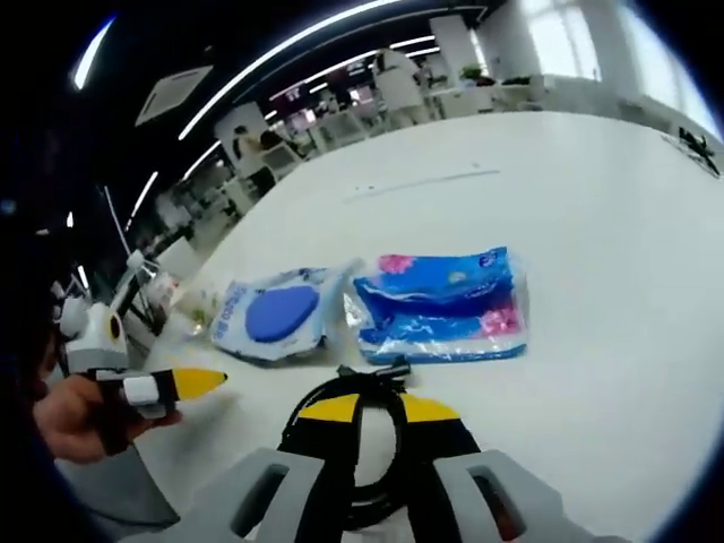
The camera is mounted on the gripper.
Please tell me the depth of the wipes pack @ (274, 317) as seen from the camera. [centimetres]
around 25.2 cm

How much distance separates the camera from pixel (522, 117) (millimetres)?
around 544 mm

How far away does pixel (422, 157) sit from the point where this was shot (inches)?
around 18.6 in

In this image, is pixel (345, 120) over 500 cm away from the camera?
nope

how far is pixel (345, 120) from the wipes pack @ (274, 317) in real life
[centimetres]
around 249.9 cm

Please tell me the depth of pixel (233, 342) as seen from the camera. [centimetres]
around 25.8 cm

